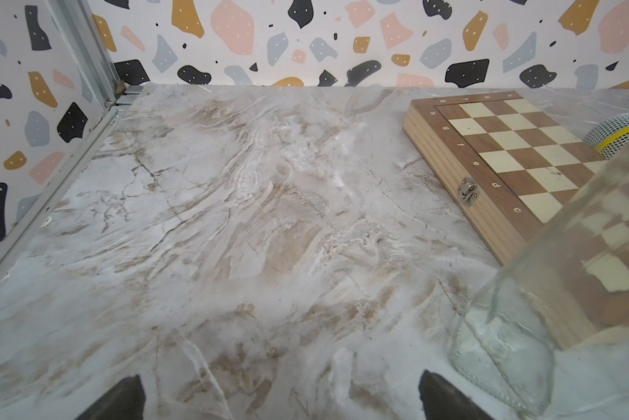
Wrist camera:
[request] Tell me how far the end effector's fingertips are from the chessboard near <486, 139>. A rough figure will do. Answer in a sentence.
[reply] I'd put it at 27 cm.
